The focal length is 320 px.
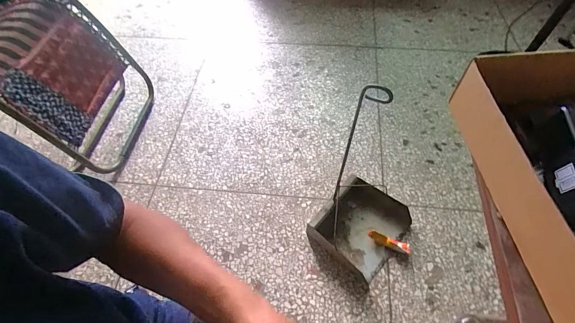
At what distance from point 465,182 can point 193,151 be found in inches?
41.47

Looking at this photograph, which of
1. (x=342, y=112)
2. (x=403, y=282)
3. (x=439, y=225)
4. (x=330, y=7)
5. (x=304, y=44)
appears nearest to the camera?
(x=403, y=282)

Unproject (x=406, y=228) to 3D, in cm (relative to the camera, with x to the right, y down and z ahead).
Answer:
(39.9, 22.4, 106.9)

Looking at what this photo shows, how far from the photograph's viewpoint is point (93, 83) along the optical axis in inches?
46.50

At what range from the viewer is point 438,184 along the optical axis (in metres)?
1.190

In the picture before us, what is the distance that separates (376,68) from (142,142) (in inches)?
45.07

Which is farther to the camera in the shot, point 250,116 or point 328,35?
point 328,35

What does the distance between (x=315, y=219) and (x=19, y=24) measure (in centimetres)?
111.6

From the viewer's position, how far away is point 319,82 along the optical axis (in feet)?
5.012

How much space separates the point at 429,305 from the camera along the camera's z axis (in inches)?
37.14

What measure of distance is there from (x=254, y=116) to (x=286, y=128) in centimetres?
15.9

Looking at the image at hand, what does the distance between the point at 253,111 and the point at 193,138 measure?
0.937ft

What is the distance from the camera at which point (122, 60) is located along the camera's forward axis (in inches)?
50.56

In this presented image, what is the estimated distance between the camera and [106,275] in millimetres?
435

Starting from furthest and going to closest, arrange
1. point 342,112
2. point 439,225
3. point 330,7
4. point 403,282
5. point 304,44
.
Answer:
point 330,7 → point 304,44 → point 342,112 → point 439,225 → point 403,282

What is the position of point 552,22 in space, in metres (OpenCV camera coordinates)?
(1.068, -0.563, 1.285)

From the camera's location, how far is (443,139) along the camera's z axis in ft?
4.299

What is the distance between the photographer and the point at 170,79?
149.5cm

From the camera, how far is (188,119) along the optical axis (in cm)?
136.6

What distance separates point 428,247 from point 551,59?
75.2cm

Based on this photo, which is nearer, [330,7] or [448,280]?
[448,280]

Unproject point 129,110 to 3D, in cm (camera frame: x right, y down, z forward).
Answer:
(-69.4, -22.6, 140.2)

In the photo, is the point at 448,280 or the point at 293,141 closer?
the point at 448,280
